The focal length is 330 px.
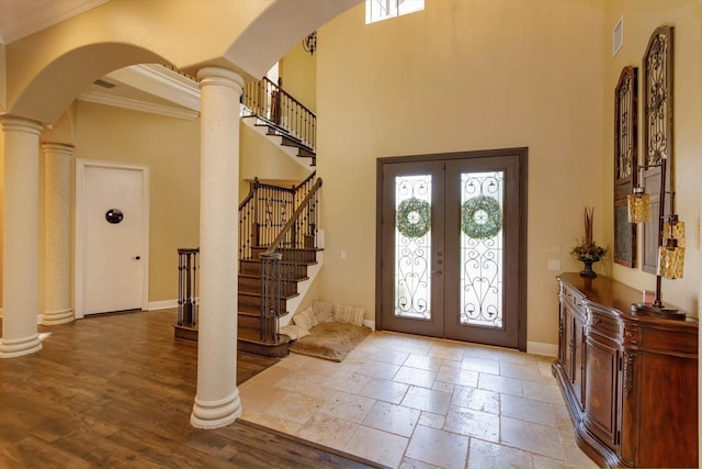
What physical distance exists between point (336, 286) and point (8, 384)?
357 centimetres

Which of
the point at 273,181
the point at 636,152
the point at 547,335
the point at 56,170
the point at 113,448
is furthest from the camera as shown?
the point at 273,181

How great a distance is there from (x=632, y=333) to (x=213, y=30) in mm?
3246

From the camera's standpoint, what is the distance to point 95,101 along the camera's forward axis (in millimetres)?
5043

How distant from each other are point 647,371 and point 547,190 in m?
2.54

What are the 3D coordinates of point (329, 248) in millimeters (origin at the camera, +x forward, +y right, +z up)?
(5016, -328, -219)

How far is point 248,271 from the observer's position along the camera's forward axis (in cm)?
498

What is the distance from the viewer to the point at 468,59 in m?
4.20

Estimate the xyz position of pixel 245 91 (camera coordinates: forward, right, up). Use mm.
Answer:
(7285, -2360, 3179)

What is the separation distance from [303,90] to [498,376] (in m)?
8.42

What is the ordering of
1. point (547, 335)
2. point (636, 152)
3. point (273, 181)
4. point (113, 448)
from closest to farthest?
1. point (113, 448)
2. point (636, 152)
3. point (547, 335)
4. point (273, 181)

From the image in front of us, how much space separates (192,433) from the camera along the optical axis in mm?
2303

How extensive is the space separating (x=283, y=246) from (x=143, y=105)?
3334mm

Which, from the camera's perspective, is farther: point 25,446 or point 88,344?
point 88,344

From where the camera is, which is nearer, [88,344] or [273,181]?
[88,344]

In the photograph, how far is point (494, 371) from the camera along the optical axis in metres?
3.41

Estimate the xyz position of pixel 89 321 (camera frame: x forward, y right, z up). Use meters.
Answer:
(4.94, -3.95, -1.31)

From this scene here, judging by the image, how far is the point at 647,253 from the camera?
246 cm

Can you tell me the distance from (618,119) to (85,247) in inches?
284

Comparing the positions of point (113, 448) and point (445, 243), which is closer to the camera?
point (113, 448)

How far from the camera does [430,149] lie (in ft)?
14.5

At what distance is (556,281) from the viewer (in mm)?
3887

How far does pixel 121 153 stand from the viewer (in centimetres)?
537
